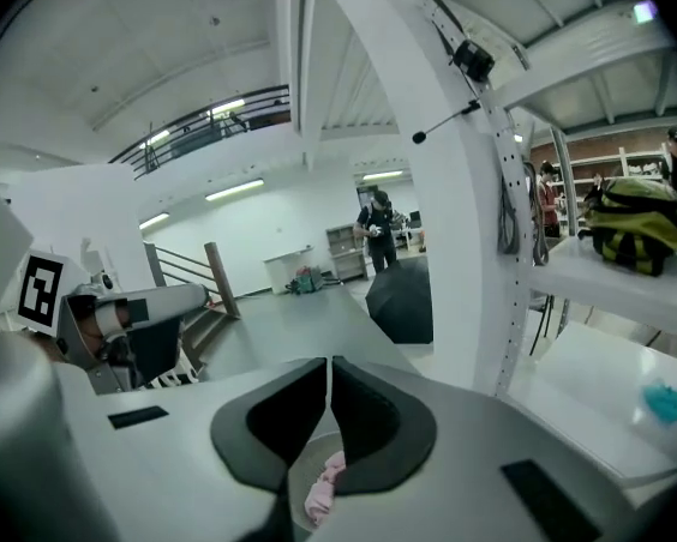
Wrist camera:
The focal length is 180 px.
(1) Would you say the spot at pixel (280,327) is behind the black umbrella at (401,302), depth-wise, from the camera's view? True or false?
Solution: True
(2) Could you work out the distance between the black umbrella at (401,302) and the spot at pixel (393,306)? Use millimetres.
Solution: Best guess: 93 mm.
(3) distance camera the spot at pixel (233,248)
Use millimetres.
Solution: That's 3485 mm.
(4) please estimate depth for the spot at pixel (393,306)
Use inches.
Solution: That's 67.2 in.
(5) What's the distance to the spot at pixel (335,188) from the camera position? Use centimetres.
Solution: Estimated at 374.2 cm.
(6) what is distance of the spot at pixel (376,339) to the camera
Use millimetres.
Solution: 1463 mm, roughly.
